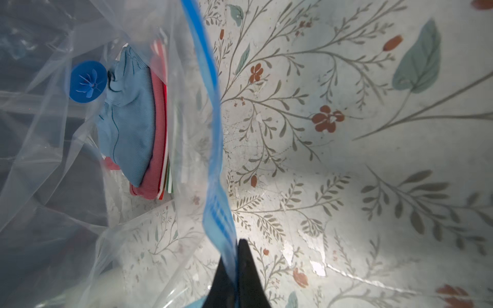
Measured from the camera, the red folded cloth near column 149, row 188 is 23.1 centimeters away.
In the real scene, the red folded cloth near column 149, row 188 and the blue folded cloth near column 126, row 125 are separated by 9.8 centimeters, point to point.
